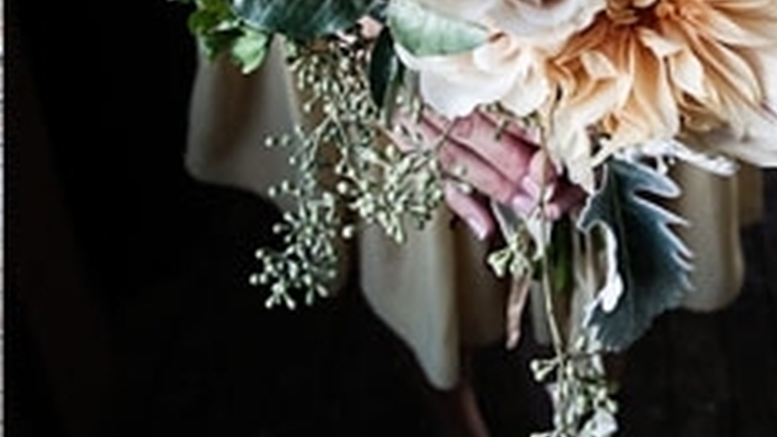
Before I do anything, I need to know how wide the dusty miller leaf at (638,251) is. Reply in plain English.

In reality, the dusty miller leaf at (638,251) is 4.9 centimeters wide.

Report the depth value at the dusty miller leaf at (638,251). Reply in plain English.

The estimated depth of the dusty miller leaf at (638,251) from the camera is 96.6 centimeters.

